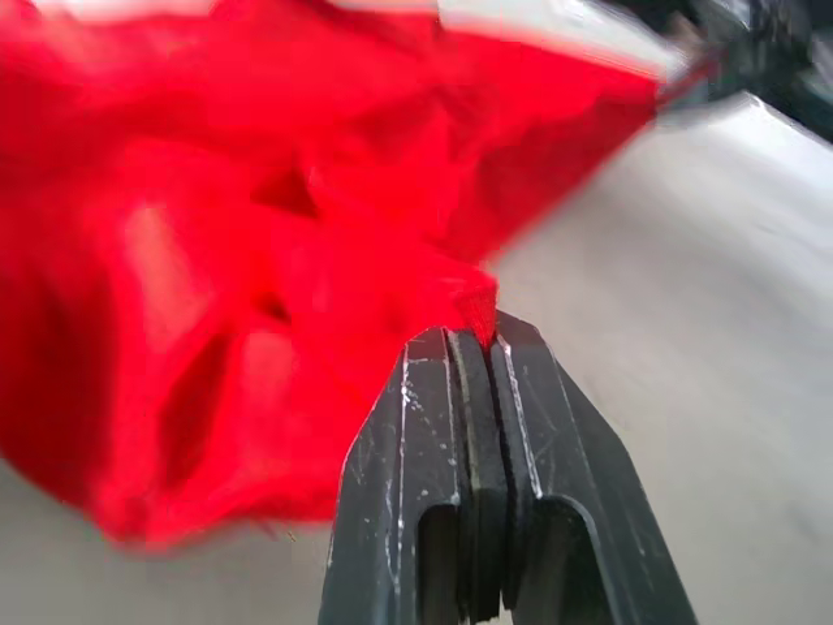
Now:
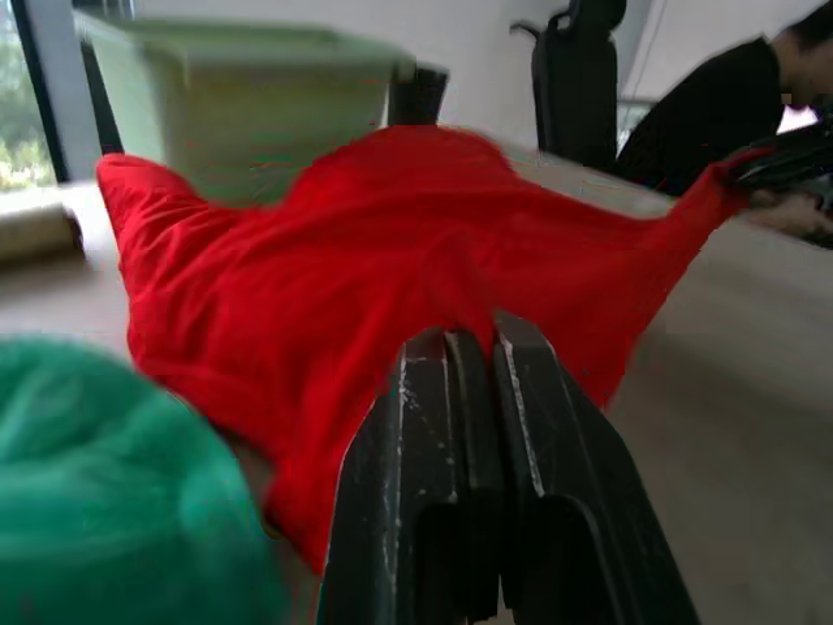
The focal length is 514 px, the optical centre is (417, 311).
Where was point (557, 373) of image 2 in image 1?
on the gripper
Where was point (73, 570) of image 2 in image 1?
out of view
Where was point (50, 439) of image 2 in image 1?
out of view
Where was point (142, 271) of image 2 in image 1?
out of view
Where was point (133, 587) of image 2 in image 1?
out of view
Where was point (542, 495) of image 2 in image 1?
on the gripper
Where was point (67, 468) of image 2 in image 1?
out of view
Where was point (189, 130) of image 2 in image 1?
out of view
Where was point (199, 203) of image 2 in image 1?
out of view
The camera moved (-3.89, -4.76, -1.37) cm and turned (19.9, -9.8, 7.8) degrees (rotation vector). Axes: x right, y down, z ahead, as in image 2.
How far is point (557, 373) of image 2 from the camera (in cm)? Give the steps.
Same point in image 1: it moves with the camera, so can't triangulate
Depth by eye ~ 7.0 cm
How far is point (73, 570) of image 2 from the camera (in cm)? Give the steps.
Same point in image 1: out of view, so can't triangulate
Depth by eye ~ 13.2 cm
